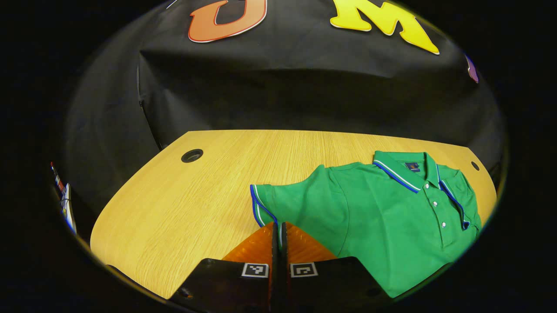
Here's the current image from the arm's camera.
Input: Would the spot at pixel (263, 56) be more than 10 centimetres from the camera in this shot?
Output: yes
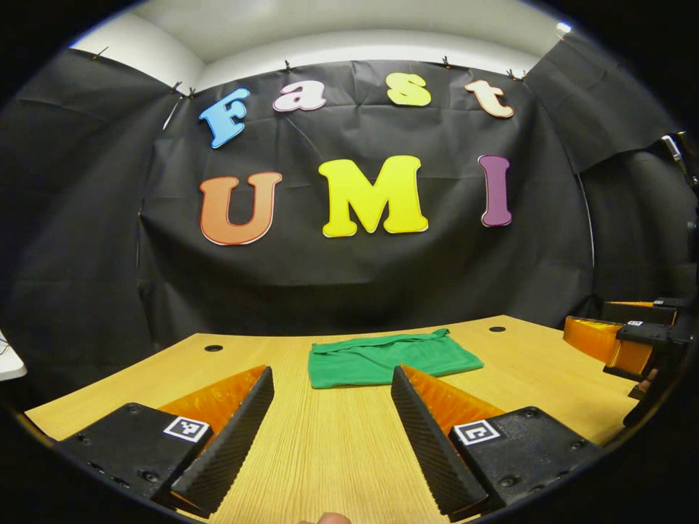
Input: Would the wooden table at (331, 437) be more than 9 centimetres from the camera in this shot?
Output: yes
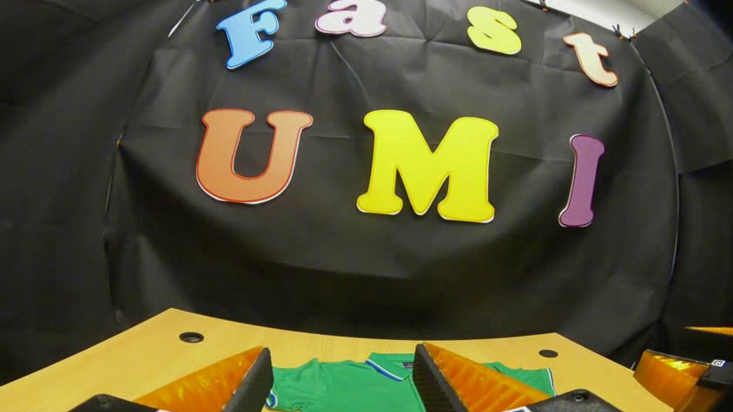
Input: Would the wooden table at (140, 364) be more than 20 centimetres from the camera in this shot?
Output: yes
